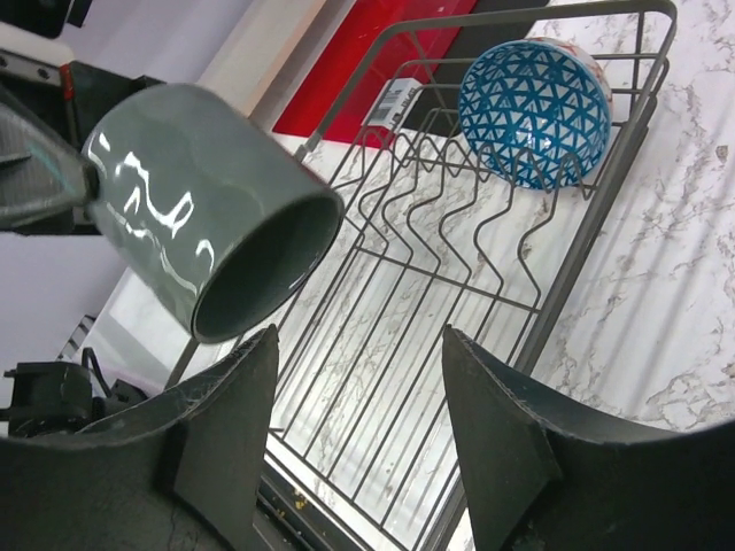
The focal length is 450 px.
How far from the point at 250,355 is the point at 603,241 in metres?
0.315

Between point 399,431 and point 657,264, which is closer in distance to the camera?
point 657,264

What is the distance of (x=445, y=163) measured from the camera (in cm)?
43.8

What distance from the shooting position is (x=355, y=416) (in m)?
0.396

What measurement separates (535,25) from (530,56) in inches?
7.61

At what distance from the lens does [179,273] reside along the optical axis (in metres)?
0.164

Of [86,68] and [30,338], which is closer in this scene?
[86,68]

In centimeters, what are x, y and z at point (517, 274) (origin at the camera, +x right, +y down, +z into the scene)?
(12.5, -0.1, 37.0)

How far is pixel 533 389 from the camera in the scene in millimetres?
92

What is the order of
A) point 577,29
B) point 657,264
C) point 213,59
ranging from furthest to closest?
point 213,59 → point 577,29 → point 657,264

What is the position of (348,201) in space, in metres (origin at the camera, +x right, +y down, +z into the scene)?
(-0.020, -0.087, 0.520)

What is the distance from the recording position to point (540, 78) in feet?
1.131

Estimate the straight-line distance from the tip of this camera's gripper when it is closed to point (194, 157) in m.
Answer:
0.094

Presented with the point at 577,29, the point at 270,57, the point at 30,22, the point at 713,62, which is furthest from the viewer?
the point at 270,57

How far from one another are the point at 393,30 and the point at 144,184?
0.333 meters

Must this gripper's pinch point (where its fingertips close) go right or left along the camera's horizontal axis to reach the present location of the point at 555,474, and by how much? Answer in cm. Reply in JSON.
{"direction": "right", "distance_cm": 2.8}

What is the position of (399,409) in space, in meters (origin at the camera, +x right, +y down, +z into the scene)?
(0.028, 0.111, 0.374)

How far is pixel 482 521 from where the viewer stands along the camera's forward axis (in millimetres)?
100

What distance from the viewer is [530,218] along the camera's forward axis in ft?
1.267

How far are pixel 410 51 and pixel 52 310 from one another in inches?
26.62

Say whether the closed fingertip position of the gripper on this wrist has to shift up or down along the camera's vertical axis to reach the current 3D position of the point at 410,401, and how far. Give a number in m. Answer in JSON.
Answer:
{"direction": "down", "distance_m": 0.083}

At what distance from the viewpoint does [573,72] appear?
0.326 metres

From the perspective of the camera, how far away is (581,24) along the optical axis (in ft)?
1.464

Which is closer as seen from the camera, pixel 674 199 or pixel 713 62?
pixel 674 199

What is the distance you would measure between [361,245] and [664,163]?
0.271 m

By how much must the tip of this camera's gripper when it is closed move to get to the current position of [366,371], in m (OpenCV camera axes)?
(0.003, 0.065, 0.260)

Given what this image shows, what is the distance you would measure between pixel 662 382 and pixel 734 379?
0.037 meters
